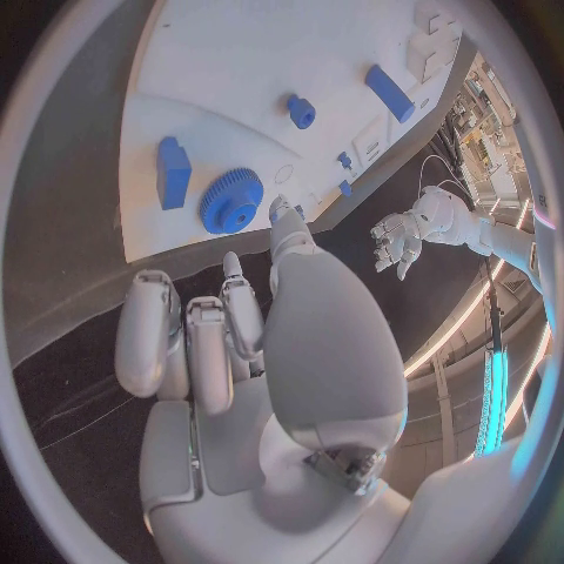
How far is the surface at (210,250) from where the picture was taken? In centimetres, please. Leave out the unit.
20.8
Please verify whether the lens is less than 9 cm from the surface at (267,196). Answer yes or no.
No.
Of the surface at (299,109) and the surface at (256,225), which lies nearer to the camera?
surface at (299,109)
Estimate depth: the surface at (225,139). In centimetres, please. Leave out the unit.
8.3
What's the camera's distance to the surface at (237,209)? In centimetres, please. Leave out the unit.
12.1
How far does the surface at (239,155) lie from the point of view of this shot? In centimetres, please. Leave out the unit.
10.3
